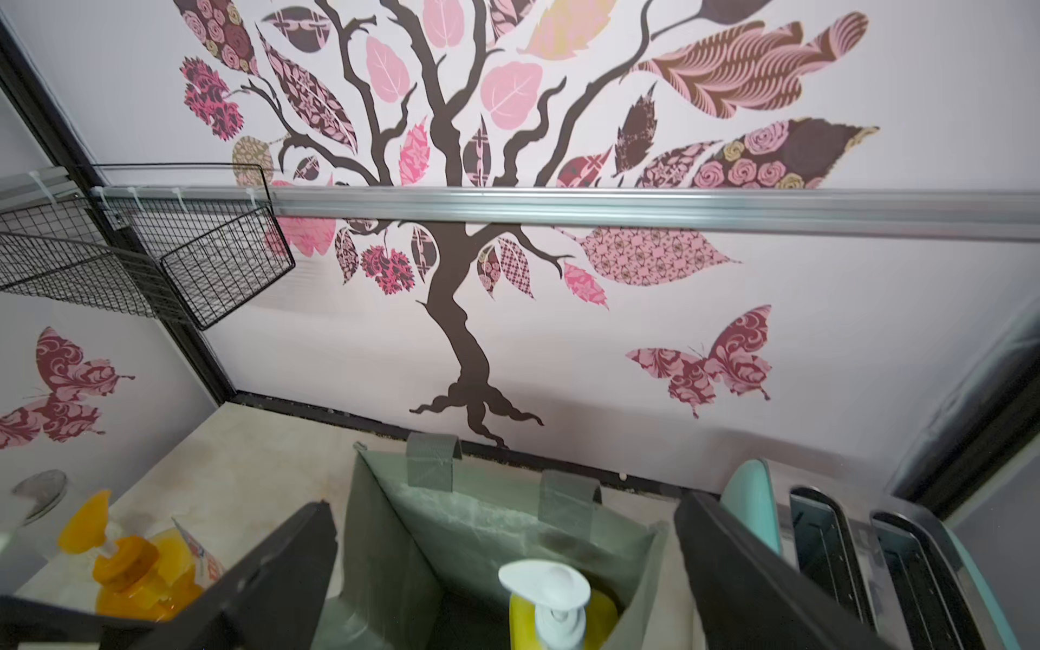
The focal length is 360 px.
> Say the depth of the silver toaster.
12.8in
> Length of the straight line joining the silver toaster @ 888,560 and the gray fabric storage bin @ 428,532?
16.4in
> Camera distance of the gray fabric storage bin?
13.7in
